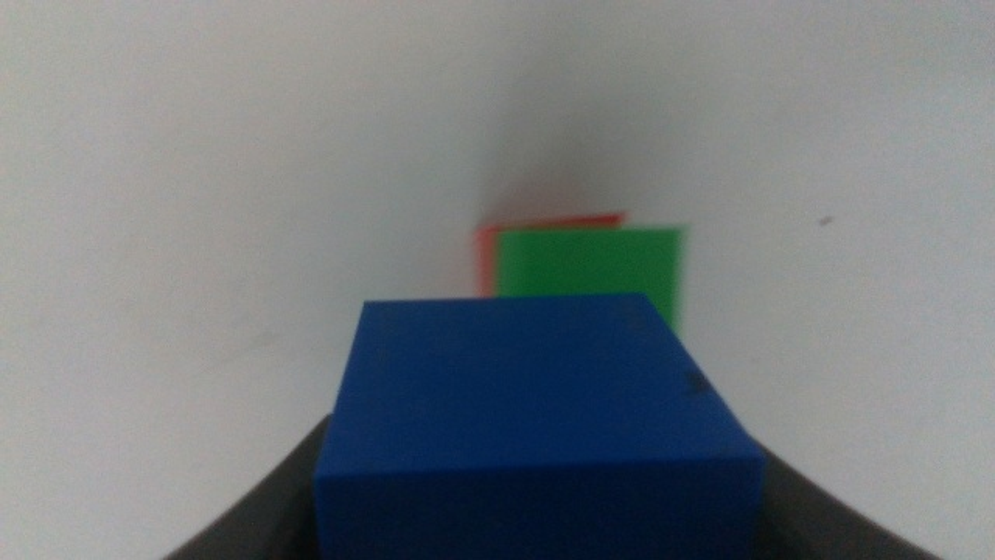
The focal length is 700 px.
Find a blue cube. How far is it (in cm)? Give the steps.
Pixel: (535, 420)
Edges: (330, 427), (740, 427)
Size in pixels = 740 − 330 = 410 px
Actual size ≈ 6.1 cm
Distance from the camera = focal length × actual size / size in pixels = 700 × 6.1 / 410 = 10.4 cm
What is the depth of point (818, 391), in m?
0.306
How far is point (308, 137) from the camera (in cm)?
27.5
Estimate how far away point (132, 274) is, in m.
0.275
